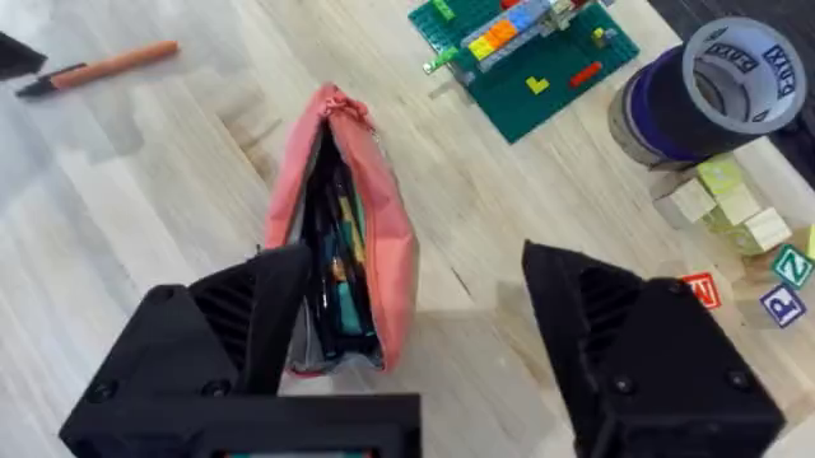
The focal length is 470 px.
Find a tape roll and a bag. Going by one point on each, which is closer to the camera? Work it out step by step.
Tape roll: at (713, 83), depth ~ 40.5 cm
Bag: at (387, 223), depth ~ 33.3 cm
Depths: 33.3 < 40.5
Closer to the camera: bag
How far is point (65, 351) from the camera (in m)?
0.385
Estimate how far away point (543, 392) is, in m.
0.389
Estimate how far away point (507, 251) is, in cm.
40.9
